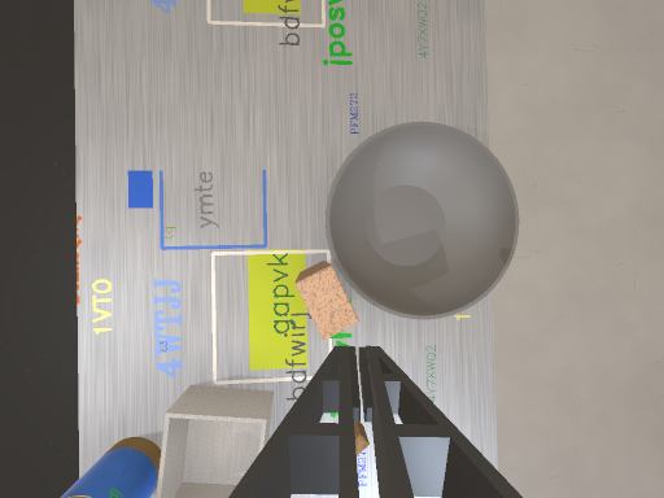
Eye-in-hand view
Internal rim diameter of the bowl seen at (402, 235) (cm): 14.2 centimetres
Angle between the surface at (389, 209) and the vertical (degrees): 90 deg
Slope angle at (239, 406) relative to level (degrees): 90 deg
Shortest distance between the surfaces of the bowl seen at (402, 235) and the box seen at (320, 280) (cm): 0.5 centimetres
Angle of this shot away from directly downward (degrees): 4 deg
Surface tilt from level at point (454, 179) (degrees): 38 deg
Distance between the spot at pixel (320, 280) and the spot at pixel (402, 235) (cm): 13.1 centimetres
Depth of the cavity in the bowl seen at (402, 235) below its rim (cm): 4.5 centimetres
